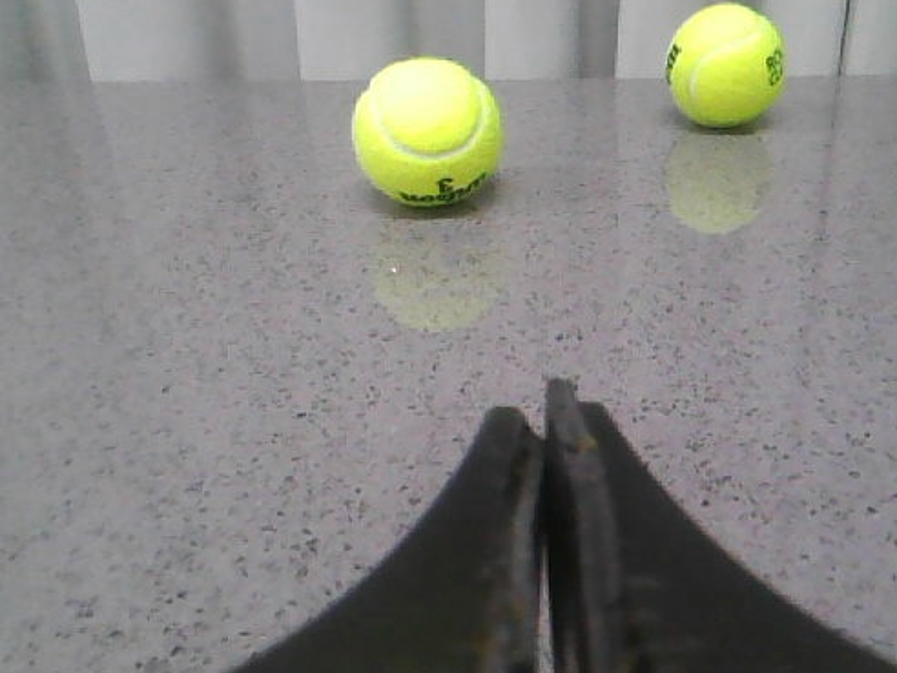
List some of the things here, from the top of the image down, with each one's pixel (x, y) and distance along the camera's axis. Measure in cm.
1. yellow tennis ball: [724, 66], 48.0 cm
2. yellow tennis ball: [427, 132], 37.3 cm

